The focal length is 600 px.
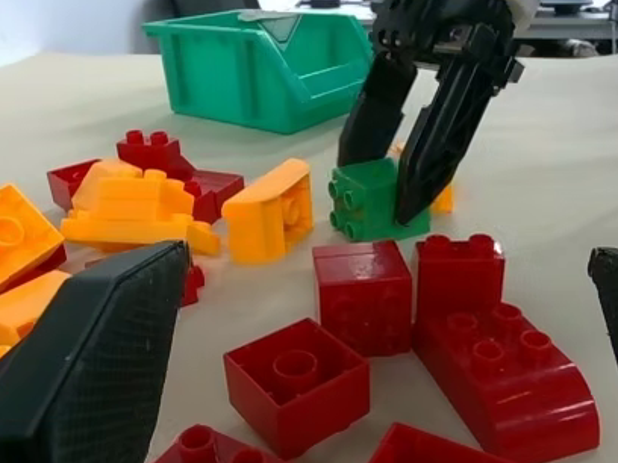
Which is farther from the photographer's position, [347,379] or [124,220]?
[124,220]

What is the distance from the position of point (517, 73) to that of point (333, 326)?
146 mm

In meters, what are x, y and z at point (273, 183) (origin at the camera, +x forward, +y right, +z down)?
(0.275, -0.016, -0.022)

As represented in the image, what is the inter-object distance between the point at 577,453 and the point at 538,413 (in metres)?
0.02

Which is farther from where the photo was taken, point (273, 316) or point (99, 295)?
point (273, 316)

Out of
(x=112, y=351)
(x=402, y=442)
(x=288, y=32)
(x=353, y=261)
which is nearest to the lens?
(x=112, y=351)

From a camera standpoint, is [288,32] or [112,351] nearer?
[112,351]

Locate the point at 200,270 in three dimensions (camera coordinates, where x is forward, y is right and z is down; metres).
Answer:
(0.252, -0.045, 0.016)

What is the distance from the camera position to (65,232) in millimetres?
260

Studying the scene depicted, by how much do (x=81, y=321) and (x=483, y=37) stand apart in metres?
0.22

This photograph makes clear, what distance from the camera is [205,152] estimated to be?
43.5cm

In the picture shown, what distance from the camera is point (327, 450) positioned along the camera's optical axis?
170 millimetres

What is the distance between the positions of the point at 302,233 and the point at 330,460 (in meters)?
0.14

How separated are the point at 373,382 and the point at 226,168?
0.23 metres

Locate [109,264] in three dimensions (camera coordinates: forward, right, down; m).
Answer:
(0.086, -0.028, 0.005)

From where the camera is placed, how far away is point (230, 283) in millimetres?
255

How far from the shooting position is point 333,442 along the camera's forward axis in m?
0.17

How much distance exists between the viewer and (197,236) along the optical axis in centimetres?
26.7

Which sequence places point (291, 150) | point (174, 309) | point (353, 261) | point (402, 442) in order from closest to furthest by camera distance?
1. point (174, 309)
2. point (402, 442)
3. point (353, 261)
4. point (291, 150)

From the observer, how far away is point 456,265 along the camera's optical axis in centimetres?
20.4

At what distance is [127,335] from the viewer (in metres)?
0.08

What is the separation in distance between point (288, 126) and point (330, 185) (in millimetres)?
175

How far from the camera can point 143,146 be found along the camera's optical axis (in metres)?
0.29
